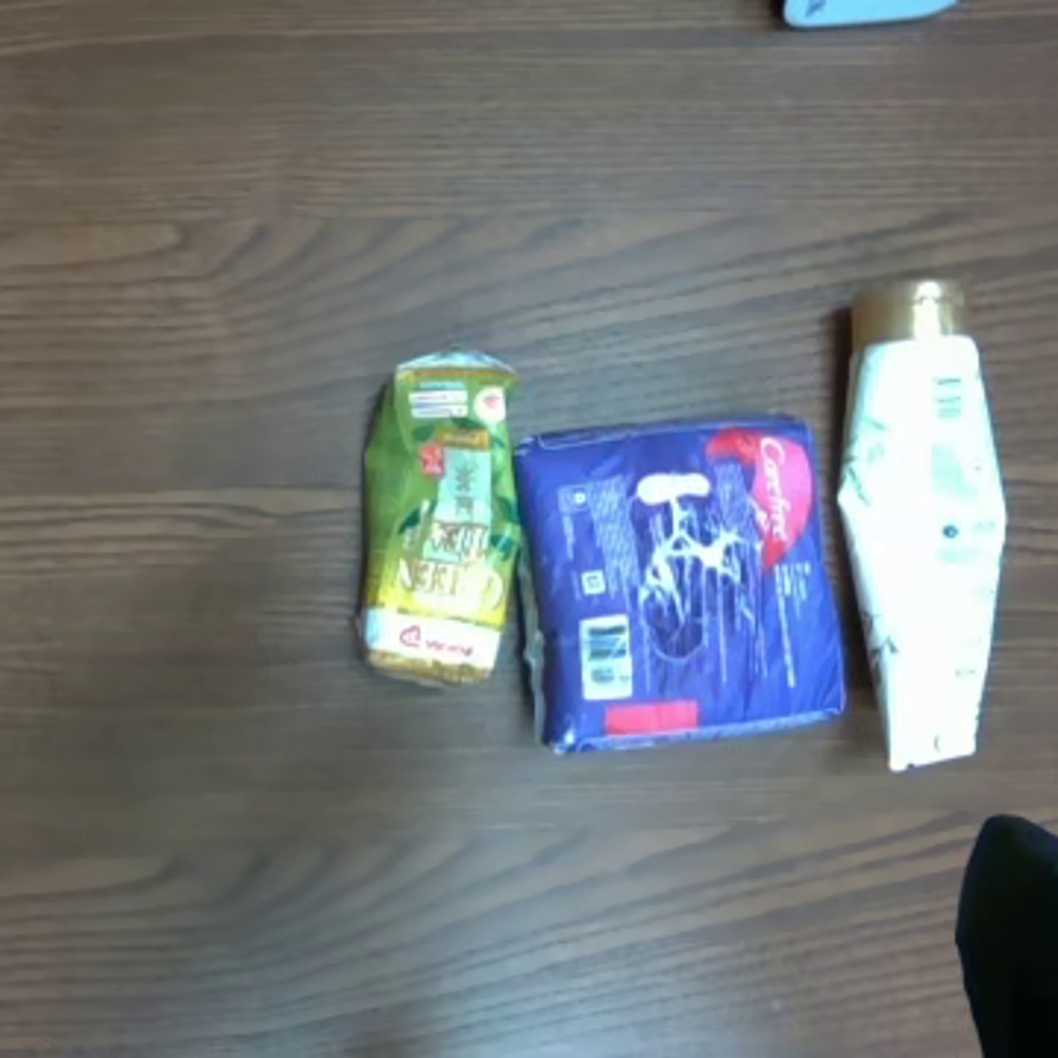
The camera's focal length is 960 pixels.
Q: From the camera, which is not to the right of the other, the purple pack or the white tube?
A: the purple pack
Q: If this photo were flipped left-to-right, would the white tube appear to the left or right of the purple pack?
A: left
